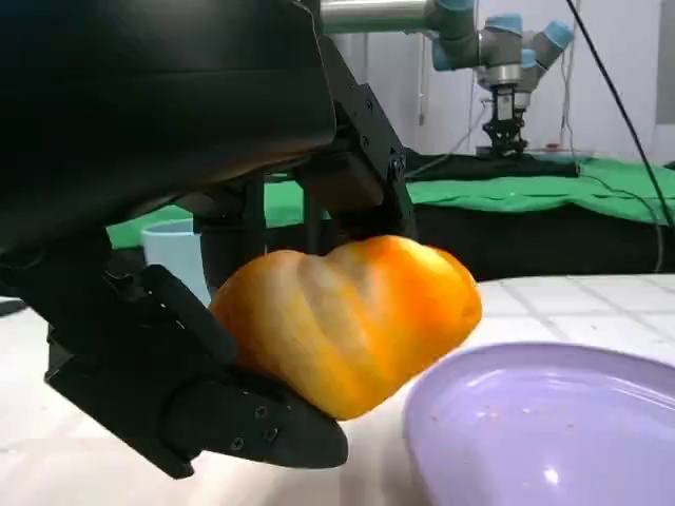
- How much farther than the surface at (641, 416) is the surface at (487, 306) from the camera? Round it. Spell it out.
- nineteen centimetres
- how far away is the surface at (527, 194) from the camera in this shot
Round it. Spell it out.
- fifty-four centimetres
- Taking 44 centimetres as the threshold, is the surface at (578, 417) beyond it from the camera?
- nope
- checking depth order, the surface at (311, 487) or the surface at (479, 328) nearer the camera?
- the surface at (311, 487)
